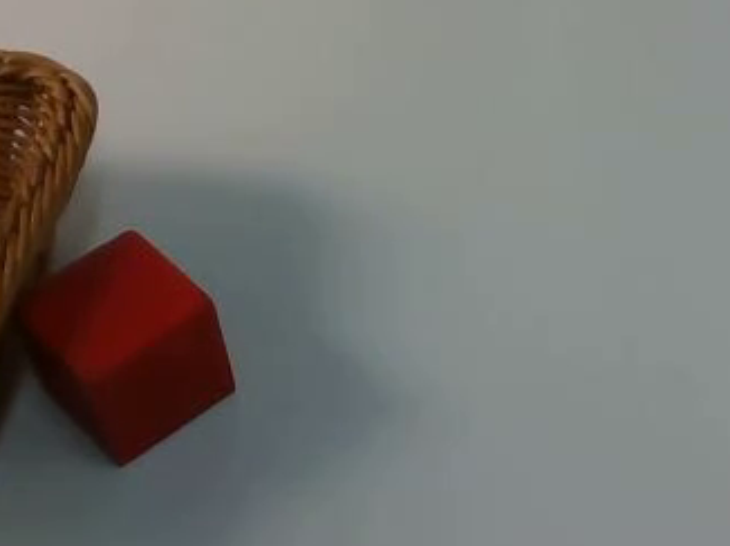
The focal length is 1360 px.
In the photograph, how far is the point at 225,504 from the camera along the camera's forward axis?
0.462 metres

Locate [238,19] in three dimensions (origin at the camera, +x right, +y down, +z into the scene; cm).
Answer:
(-6.0, -12.1, 65.8)

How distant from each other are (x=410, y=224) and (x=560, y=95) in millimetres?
104

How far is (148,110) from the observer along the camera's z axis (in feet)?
2.013

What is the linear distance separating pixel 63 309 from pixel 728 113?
0.977ft

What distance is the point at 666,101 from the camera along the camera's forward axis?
0.594 meters

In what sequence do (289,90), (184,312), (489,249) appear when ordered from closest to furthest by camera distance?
(184,312) → (489,249) → (289,90)

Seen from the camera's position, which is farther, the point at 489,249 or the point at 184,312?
the point at 489,249

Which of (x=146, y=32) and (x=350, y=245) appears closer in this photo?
(x=350, y=245)

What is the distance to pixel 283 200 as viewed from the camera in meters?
0.567

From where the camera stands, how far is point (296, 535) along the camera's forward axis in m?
0.451

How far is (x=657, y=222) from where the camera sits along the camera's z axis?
1.780ft

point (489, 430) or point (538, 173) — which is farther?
point (538, 173)

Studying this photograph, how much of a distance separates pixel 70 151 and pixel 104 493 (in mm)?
121

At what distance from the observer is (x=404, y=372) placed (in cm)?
49.6

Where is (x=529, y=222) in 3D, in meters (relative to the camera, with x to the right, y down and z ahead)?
(0.066, -0.020, 0.548)

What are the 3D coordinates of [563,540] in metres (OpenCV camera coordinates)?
(0.065, 0.088, 0.441)

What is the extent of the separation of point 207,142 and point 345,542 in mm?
217

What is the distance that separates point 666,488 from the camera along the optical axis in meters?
0.453

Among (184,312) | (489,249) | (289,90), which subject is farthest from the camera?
(289,90)

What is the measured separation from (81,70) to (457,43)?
0.172 metres

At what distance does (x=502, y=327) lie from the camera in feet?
1.668

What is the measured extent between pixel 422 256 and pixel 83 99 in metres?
0.140
